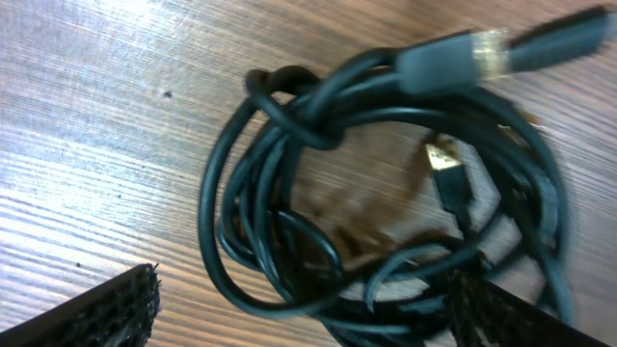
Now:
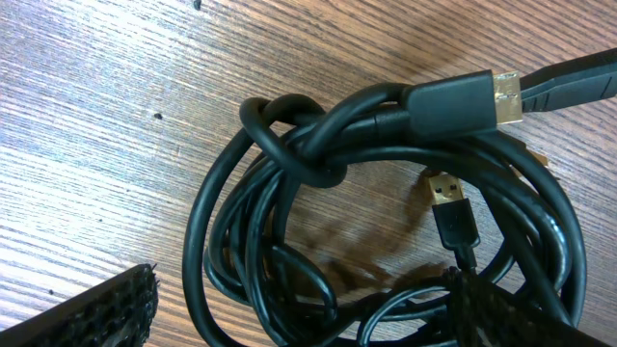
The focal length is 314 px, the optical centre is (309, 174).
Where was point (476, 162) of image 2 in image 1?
[466, 121]
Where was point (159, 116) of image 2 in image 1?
[168, 95]
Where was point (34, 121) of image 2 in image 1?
[53, 105]
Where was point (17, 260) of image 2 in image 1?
[47, 236]
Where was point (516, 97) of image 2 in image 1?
[494, 54]
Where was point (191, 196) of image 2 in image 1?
[201, 169]
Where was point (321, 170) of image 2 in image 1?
[322, 133]
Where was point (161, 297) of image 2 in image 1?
[178, 268]
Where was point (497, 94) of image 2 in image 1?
[476, 51]
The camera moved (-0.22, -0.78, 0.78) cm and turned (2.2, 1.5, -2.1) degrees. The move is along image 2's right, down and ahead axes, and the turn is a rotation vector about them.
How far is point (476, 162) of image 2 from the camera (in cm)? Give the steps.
In image 1: (466, 121)
Lens distortion: small
With the camera's turn undone = (466, 121) rotated by (-2.2, -1.5, 2.1) degrees = (457, 139)
Parallax in y = 139 − 162 = -23 px
Pixels from centre = 139 − 174 = -35 px
Depth = (focal length × move down − pixels from centre × move ahead) ÷ parallax = (314 × (-0.78) − (-35) × 0.78) ÷ (-23) = (-244.92 − (-27.3)) ÷ (-23) = -217.62 ÷ (-23) = 9.5 cm
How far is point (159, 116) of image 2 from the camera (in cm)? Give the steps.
In image 1: (168, 95)
Lens distortion: small
With the camera's turn undone = (168, 95) rotated by (-2.2, -1.5, 2.1) degrees = (162, 102)
Parallax in y = 102 − 116 = -14 px
Pixels from centre = 102 − 174 = -72 px
Depth = (focal length × move down − pixels from centre × move ahead) ÷ parallax = (314 × (-0.78) − (-72) × 0.78) ÷ (-14) = (-244.92 − (-56.16)) ÷ (-14) = -188.76 ÷ (-14) = 13.5 cm
